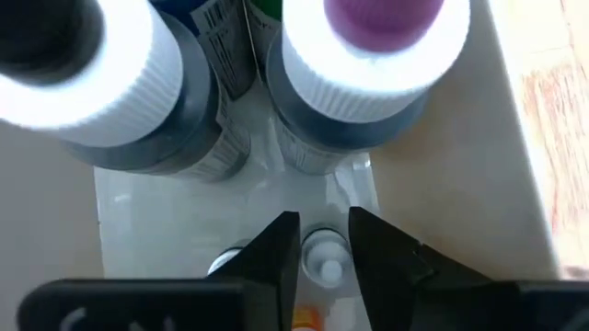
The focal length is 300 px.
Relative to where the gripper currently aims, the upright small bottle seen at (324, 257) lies 1 mm to the left and 9 mm down.
